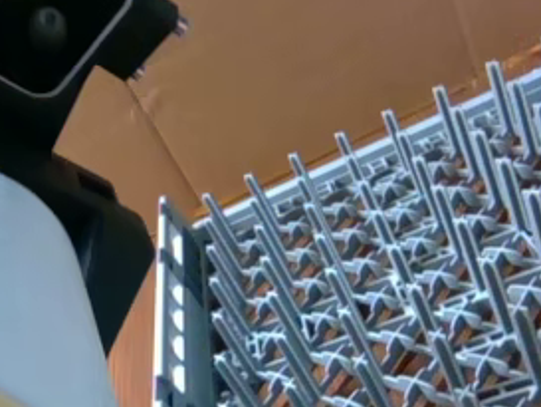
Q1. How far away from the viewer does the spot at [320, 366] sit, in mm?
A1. 602 millimetres

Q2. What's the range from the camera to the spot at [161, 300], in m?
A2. 0.621 metres

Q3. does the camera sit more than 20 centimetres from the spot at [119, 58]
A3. Nope

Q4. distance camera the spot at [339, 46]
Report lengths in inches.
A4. 32.6 inches

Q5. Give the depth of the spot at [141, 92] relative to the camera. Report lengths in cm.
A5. 80.9 centimetres

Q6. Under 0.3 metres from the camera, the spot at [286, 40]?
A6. Nope

